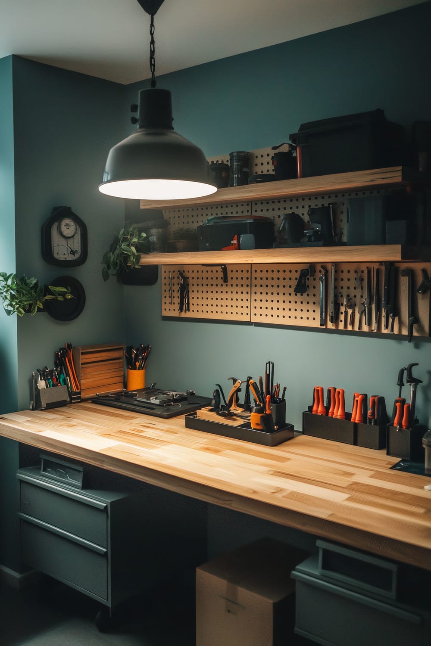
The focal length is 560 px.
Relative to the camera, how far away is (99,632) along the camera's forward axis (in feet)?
8.61

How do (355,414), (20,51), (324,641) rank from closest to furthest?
(324,641)
(355,414)
(20,51)

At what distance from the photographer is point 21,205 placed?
298cm

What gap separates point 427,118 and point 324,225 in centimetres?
58

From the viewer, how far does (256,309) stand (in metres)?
2.85

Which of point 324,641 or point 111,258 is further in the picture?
point 111,258

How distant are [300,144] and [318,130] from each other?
11cm

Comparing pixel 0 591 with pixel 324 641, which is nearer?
pixel 324 641

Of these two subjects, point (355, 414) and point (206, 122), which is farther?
point (206, 122)

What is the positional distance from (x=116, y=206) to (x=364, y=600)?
258cm

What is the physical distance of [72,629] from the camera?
264 cm

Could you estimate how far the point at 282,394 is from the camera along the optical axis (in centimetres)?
255

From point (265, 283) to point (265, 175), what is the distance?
0.53 m

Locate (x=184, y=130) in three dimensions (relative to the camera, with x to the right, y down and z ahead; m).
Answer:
(-0.17, -1.08, 3.16)

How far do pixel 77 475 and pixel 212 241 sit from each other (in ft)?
4.13

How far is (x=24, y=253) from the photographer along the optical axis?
3016 mm

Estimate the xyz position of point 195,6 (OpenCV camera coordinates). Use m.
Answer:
(-0.08, -1.32, 2.35)

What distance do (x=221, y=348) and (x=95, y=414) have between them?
0.75m

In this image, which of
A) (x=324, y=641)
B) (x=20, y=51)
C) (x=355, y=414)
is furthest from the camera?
(x=20, y=51)

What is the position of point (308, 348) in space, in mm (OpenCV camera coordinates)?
(443, 122, 2691)

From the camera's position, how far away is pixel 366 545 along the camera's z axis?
158 centimetres

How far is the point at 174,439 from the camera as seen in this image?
246 centimetres

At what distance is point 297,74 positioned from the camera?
8.73ft
